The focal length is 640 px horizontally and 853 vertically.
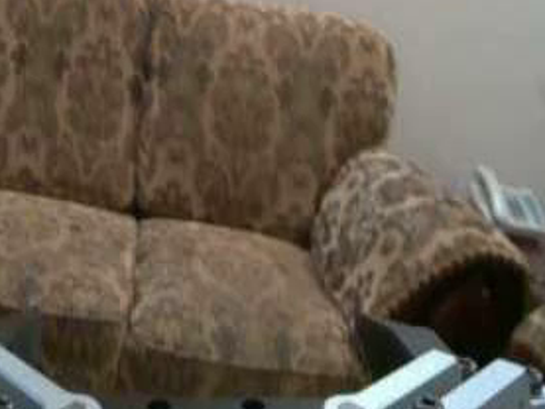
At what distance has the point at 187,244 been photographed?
174.9 centimetres

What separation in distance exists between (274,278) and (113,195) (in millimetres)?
551

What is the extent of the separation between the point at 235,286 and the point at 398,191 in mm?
457

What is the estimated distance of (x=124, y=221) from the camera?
184.9 centimetres

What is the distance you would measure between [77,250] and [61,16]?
0.615 meters

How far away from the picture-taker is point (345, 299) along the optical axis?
63.59 inches

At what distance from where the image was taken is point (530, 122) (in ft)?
8.150

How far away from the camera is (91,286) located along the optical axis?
1381mm

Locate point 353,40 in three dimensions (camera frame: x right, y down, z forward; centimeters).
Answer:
(23.6, -37.8, 198.7)

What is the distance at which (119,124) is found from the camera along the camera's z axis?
74.14 inches

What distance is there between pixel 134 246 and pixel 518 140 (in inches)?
58.49

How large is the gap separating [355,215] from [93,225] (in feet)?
2.303

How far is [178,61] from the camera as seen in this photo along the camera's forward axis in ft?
6.229

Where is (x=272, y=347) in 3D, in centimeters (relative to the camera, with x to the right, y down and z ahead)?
(-0.8, 22.5, 142.0)

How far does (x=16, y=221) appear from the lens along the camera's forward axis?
157.0 centimetres

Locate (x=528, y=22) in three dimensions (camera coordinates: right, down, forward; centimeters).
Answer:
(88.5, -49.0, 240.7)

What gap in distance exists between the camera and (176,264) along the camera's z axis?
1608 mm

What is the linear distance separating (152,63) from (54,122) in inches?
12.87
